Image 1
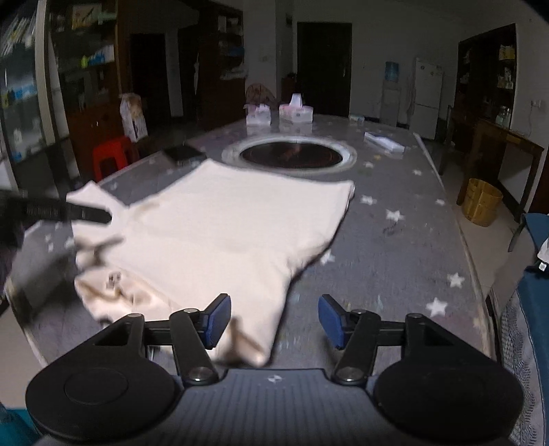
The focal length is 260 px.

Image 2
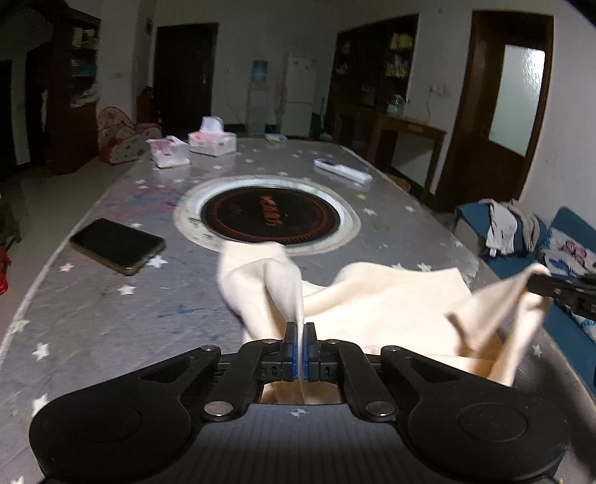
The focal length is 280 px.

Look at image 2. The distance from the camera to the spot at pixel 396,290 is 29.2 centimeters.
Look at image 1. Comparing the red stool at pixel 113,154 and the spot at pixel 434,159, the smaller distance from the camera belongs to the red stool at pixel 113,154.
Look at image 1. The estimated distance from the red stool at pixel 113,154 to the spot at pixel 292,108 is 155.7 centimeters.
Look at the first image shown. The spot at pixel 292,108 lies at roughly 84.3 centimeters from the camera.
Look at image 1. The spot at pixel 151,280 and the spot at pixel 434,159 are 349.5 centimeters apart.
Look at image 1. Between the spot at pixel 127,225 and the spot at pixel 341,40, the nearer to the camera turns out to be the spot at pixel 127,225.
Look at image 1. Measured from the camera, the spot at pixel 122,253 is 26.5 centimeters away.
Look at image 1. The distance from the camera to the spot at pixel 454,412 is 3.4 centimeters.
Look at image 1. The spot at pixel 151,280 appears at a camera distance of 22.8 centimeters.
